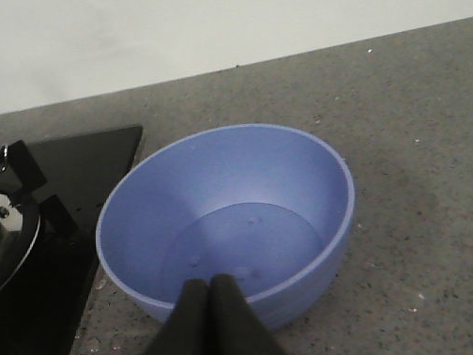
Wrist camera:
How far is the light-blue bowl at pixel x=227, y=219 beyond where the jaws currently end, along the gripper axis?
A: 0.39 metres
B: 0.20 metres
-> B: 0.20 metres
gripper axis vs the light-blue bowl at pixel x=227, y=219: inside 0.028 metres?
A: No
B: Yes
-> A: No
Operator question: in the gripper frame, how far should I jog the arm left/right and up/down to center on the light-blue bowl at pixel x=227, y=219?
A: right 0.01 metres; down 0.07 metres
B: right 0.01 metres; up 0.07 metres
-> A: right 0.01 metres; down 0.07 metres
